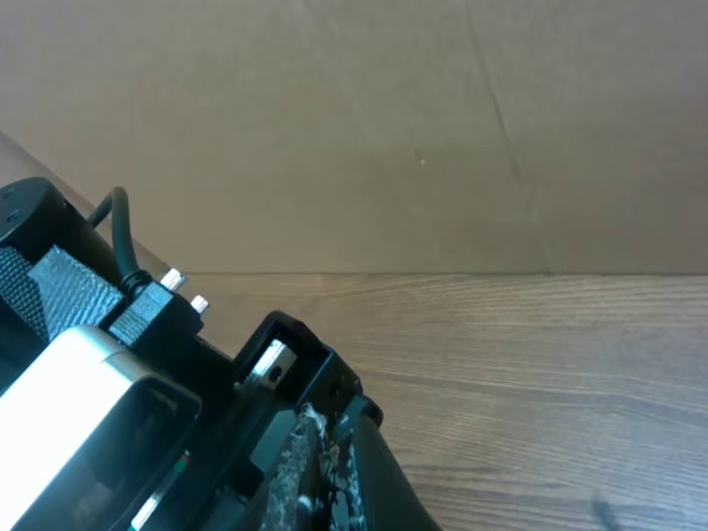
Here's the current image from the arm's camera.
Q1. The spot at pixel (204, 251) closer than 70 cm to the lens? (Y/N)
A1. N.

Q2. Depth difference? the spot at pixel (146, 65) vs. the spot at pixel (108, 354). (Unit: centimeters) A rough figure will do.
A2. 45 cm.

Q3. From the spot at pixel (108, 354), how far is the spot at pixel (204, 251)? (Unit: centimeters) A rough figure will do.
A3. 88 cm.

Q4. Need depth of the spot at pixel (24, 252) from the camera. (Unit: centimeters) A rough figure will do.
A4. 16 cm.

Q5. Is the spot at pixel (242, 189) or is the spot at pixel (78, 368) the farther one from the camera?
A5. The spot at pixel (242, 189).

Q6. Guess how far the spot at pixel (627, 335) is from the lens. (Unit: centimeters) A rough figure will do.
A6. 54 cm.

